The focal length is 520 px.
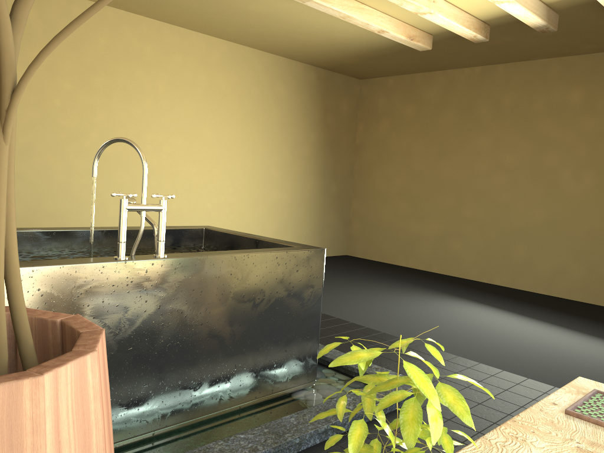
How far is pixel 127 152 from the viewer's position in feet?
17.8

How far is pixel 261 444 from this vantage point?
1991 mm

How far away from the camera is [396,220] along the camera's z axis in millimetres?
7384

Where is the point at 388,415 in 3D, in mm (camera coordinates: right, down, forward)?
(414, 944, 2505)

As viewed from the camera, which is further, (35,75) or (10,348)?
(35,75)

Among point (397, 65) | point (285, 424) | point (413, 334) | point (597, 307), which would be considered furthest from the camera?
point (397, 65)

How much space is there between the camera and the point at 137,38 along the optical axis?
5.37m

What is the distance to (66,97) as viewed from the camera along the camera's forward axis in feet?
16.2

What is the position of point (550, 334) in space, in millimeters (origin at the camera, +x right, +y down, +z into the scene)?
(2008, 934, 4225)

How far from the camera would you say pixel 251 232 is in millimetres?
6686

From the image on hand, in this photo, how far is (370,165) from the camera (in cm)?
772

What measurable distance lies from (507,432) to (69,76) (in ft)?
15.9

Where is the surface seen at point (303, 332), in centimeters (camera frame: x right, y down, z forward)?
(1, 58, 265)

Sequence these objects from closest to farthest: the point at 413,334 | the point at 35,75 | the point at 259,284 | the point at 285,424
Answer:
the point at 285,424, the point at 259,284, the point at 413,334, the point at 35,75

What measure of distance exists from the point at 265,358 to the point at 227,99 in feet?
14.3

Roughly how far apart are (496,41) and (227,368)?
181 inches

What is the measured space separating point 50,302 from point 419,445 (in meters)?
1.59

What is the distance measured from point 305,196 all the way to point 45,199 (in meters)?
3.42

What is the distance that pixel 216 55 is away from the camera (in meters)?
6.05

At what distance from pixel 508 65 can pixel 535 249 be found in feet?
7.25

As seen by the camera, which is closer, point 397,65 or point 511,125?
point 511,125

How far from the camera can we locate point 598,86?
5.54 meters
